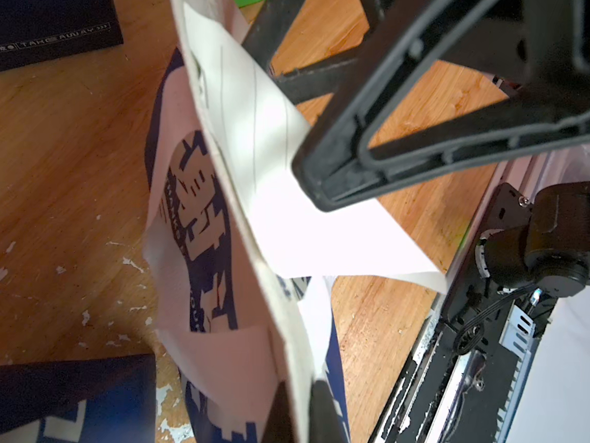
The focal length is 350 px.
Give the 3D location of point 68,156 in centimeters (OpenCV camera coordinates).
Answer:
(-21.2, -5.8, 32.9)

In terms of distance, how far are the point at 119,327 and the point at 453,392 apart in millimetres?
336

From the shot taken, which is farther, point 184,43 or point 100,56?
point 100,56

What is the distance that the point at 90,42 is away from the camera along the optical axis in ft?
1.12

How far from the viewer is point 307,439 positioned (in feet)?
0.25

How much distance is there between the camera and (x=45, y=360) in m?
0.29

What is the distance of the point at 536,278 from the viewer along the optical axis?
1.058 feet

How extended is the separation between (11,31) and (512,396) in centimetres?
59.4

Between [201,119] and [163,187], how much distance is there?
10.6 centimetres

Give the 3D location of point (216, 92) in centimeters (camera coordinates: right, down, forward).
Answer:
(-2.1, -3.3, 9.4)

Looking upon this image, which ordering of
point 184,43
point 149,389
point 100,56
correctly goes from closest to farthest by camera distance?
point 184,43 < point 149,389 < point 100,56

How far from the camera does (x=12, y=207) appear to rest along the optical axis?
309 millimetres

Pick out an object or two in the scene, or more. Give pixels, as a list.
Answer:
- white takeout receipt (259, 126)

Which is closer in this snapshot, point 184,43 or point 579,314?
point 184,43

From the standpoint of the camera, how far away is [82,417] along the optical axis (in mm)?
158

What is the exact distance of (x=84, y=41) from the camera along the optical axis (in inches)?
13.31

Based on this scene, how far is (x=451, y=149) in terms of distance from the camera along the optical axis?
0.257 feet

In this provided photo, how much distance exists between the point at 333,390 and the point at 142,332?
18.7 cm
